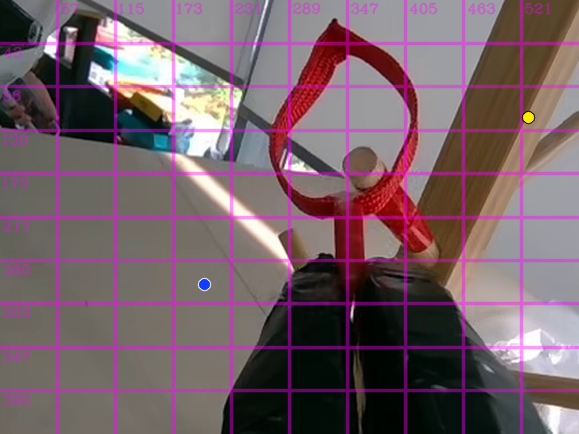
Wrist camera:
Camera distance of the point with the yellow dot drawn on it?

Around 140 mm

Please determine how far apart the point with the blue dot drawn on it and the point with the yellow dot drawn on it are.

Around 326 mm

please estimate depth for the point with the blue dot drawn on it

Around 428 mm

